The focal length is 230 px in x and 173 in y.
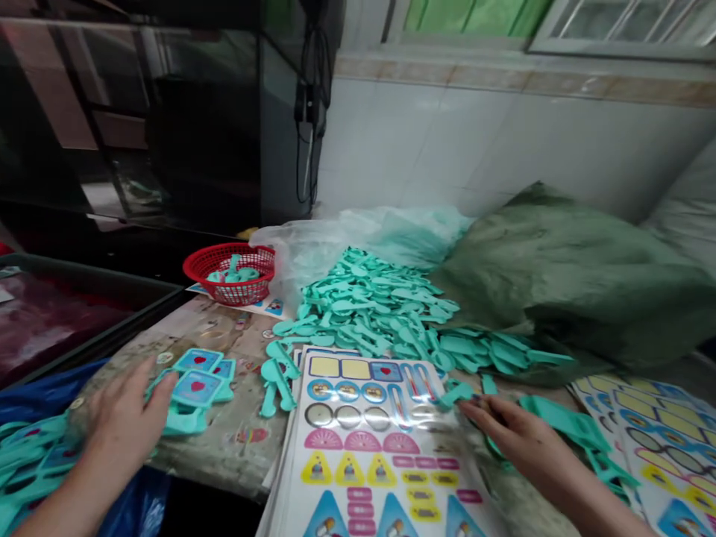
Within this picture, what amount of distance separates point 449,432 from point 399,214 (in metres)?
0.560

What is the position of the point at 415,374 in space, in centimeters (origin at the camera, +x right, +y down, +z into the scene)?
(9.1, 23.0, 39.0)

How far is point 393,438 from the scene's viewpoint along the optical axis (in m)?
0.290

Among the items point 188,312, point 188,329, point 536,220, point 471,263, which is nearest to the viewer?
point 188,329

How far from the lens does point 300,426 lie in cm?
27.3

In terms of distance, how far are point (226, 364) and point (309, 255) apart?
0.930 ft

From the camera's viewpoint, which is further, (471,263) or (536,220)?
(536,220)

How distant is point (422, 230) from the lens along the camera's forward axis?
0.671 m

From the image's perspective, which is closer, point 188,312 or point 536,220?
point 188,312

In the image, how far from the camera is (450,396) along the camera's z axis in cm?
36.7

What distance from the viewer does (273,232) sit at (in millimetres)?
460

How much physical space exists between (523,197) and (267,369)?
113.2 cm

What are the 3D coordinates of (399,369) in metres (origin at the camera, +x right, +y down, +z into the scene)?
(0.065, 0.222, 0.393)

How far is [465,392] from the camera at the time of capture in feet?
1.267

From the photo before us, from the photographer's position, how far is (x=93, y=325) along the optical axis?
23.11 inches

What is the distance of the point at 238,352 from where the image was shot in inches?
14.66

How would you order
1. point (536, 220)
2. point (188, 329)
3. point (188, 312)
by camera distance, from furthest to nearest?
point (536, 220)
point (188, 312)
point (188, 329)

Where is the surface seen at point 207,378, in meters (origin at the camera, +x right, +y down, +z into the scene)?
(-0.207, 0.201, 0.288)

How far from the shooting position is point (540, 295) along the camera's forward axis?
0.442m

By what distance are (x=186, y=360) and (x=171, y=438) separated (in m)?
0.119

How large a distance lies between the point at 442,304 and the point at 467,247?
267 millimetres

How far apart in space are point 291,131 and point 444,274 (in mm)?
734

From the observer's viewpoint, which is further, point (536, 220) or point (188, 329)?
point (536, 220)
